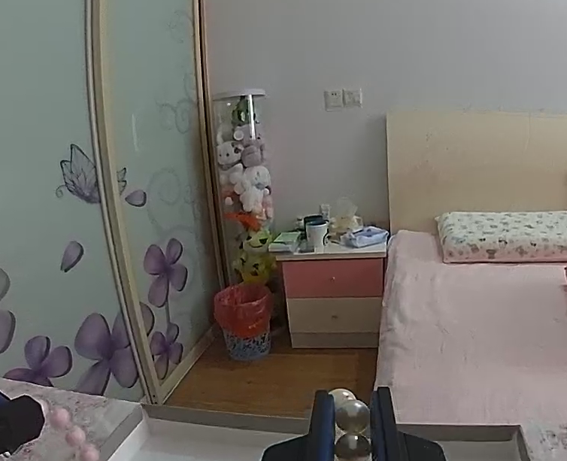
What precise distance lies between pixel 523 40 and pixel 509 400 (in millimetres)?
1775

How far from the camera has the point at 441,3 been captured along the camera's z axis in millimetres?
1941

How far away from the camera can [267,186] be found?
2196 mm

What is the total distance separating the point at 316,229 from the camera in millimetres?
2073

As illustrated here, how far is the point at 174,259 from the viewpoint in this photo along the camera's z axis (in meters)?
1.99

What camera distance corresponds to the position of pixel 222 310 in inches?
79.71

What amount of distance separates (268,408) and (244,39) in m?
1.74

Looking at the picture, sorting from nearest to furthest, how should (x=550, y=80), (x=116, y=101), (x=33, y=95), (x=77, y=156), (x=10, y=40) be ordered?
(x=10, y=40)
(x=33, y=95)
(x=77, y=156)
(x=116, y=101)
(x=550, y=80)

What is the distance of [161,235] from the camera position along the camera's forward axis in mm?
1899

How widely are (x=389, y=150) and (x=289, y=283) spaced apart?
2.490 feet

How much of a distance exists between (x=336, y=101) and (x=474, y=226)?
889mm

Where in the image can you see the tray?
(527, 453)

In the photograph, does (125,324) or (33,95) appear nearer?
(33,95)

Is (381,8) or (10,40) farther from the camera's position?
(381,8)

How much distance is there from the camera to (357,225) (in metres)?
2.14

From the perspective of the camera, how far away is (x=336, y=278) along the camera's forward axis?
6.452ft

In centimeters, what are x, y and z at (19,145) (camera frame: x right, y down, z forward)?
(-76.7, -26.2, 117.5)

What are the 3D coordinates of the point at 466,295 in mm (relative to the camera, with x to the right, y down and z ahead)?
(578, 201, 1379)

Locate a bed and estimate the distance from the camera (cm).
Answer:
(504,341), 107.3 cm
